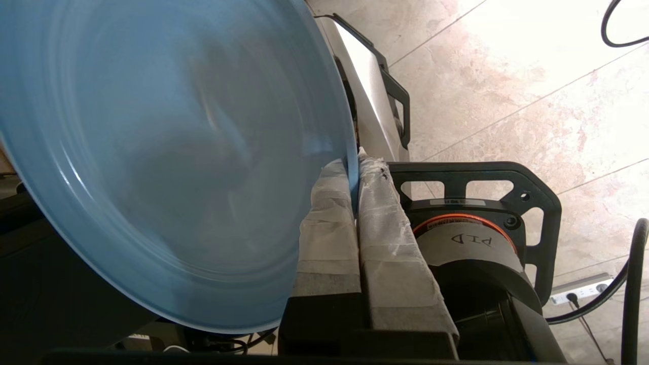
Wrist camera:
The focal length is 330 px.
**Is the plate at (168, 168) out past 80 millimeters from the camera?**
yes

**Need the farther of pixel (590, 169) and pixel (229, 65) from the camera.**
Pixel (590, 169), it's more distant.

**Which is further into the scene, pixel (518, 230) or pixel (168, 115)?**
That would be pixel (518, 230).

